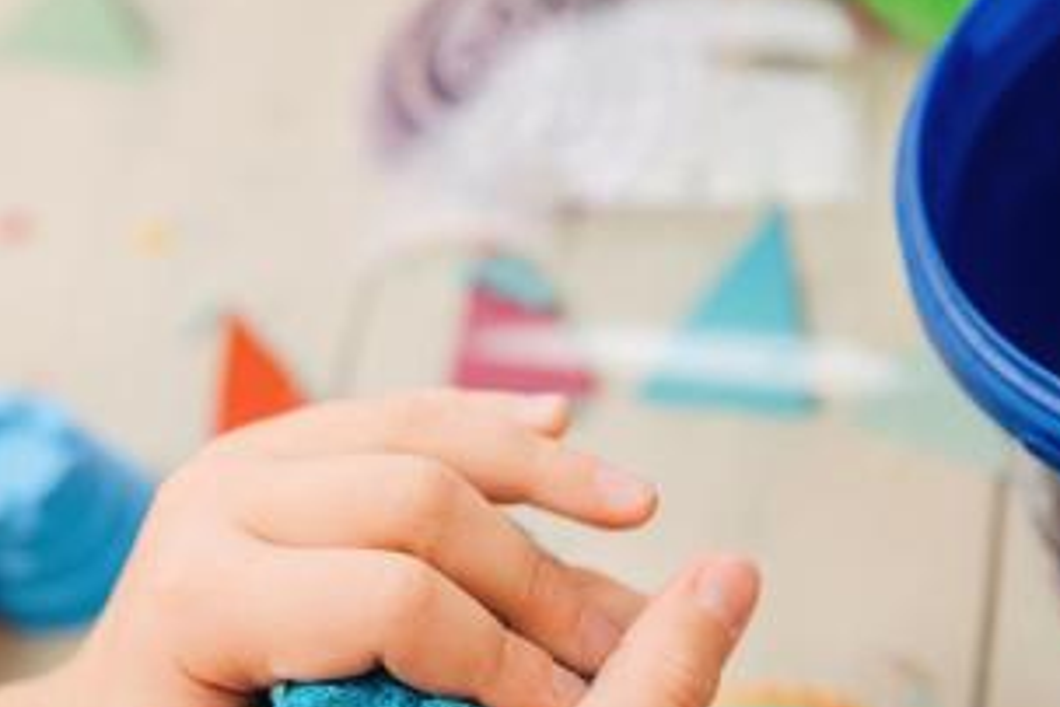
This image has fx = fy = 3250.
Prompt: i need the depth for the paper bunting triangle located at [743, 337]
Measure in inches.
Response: ~31 inches

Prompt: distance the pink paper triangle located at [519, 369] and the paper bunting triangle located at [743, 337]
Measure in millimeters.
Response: ~55 millimeters

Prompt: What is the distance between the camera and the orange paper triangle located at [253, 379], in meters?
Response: ~0.82 meters

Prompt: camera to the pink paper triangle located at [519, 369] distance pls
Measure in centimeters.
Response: ~80 centimeters

